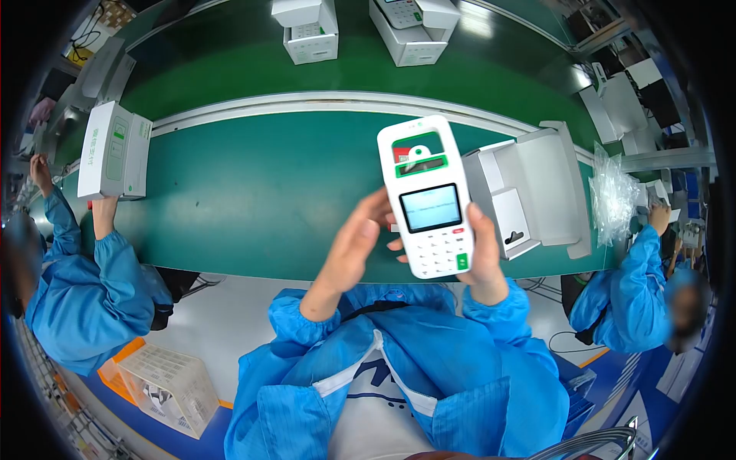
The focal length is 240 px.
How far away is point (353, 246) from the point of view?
0.817ft

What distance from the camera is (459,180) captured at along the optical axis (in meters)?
0.201

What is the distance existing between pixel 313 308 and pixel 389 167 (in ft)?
0.651

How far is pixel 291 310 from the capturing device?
0.329 m

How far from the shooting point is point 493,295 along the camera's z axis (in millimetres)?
259

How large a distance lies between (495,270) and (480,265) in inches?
0.83

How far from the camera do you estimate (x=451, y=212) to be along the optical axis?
0.712 ft

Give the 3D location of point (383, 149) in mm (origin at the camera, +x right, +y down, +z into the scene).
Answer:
(21, -90, 228)

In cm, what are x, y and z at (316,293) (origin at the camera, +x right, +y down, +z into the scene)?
(-5.9, 7.0, 29.1)

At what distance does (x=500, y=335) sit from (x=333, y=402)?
252mm

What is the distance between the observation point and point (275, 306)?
0.331 m

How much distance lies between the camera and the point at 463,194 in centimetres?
20.6

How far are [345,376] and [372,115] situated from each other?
0.392 m

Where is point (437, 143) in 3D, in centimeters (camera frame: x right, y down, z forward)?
(7.9, -9.9, 22.6)

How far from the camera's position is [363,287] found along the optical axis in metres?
0.475

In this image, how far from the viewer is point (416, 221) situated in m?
0.230
